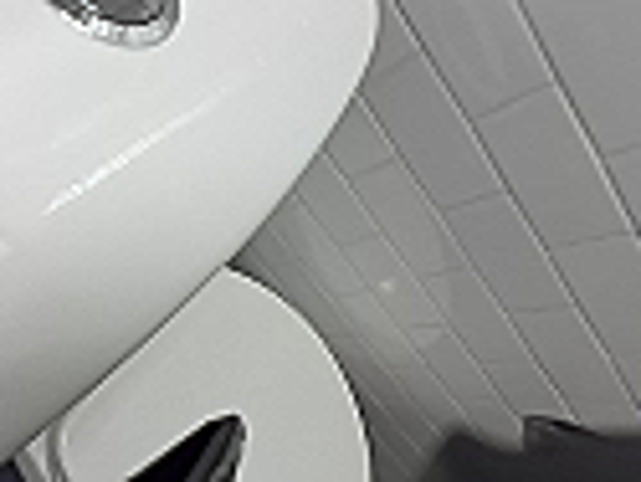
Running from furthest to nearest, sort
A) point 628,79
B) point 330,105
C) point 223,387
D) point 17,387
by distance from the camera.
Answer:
point 223,387 > point 628,79 > point 330,105 > point 17,387

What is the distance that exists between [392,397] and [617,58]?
1.940ft

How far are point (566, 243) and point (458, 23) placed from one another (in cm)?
23.0

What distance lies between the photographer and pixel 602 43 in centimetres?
34.4

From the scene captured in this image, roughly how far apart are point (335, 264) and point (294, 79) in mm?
414

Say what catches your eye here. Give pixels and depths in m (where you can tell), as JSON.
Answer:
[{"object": "lid", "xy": [258, 376], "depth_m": 0.607}, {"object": "chrome flush button", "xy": [120, 12]}]

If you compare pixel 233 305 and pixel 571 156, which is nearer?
pixel 571 156

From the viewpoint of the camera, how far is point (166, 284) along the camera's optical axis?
176mm

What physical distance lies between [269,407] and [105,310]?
49.1 centimetres

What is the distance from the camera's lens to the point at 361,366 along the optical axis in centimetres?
76.1

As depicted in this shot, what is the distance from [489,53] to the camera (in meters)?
0.38

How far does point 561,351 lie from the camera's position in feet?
1.75

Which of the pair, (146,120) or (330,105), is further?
(330,105)

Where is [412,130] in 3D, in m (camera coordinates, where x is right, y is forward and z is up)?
(0.091, 0.458, 0.109)

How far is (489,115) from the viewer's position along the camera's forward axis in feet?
1.36

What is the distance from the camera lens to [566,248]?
1.488 feet

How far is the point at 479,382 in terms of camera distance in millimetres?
637

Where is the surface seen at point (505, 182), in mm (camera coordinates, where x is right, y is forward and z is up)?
(175, 445, 56)
